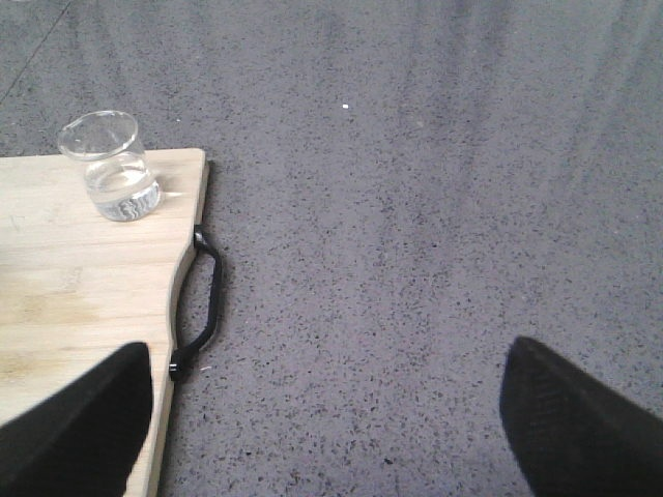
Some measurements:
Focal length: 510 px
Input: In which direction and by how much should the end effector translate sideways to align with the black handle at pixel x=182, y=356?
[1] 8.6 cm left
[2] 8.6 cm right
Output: [1] 8.6 cm left
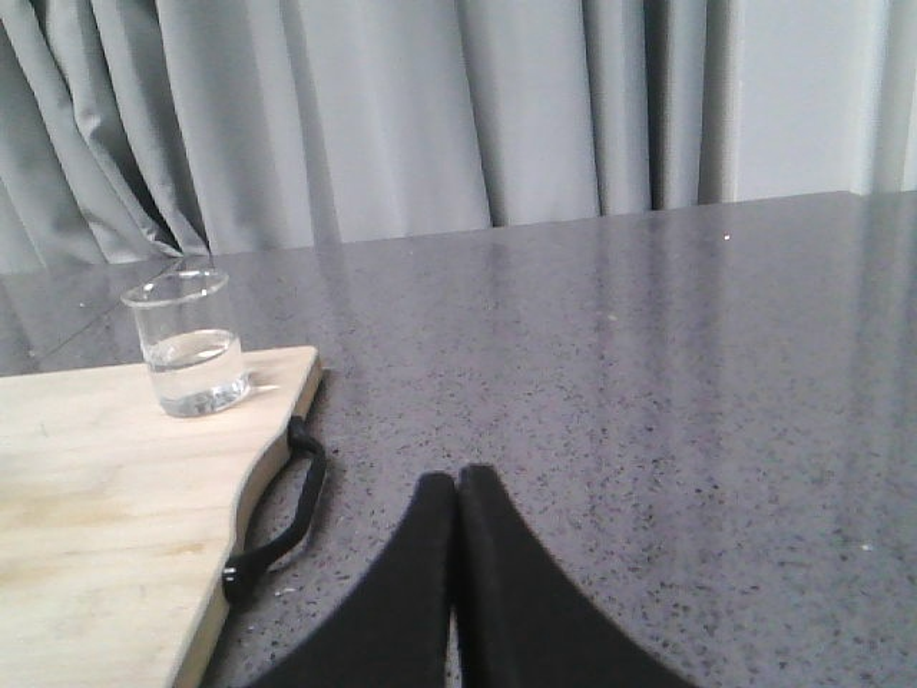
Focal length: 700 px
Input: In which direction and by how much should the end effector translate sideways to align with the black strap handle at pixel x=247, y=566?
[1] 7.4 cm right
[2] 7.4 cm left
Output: [2] 7.4 cm left
